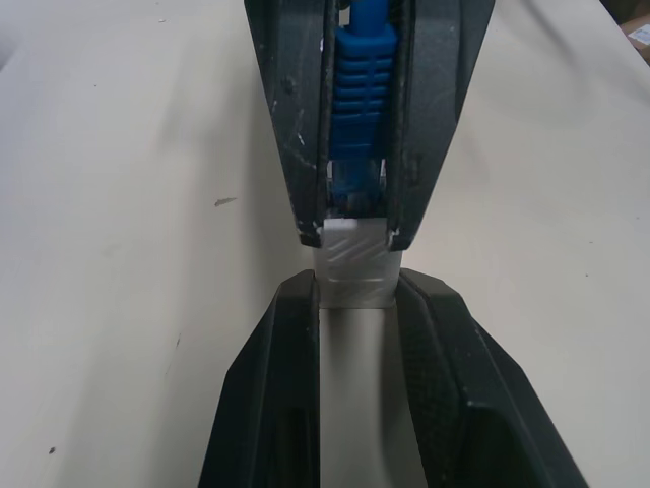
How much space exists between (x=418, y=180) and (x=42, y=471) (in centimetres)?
10.2

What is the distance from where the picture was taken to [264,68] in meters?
0.063

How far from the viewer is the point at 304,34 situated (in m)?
0.062

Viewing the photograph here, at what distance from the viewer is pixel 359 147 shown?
7.3 cm

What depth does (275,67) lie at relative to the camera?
0.206 ft

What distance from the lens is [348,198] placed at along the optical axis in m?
0.078

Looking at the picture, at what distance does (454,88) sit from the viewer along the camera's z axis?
0.206 ft

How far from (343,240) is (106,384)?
71mm

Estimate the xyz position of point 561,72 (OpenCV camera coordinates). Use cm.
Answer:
(9.8, -7.2, 16.5)

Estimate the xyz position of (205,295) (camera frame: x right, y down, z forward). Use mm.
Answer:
(-33, 14, 112)

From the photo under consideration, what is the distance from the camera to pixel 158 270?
0.383ft

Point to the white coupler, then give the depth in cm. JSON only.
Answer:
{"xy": [354, 266], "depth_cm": 8.6}

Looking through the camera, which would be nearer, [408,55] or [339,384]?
[408,55]

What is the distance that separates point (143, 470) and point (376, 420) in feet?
0.175

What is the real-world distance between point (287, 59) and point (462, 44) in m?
0.028

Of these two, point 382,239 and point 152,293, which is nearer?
point 382,239

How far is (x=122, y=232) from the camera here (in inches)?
4.91

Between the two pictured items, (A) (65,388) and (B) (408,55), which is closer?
(B) (408,55)
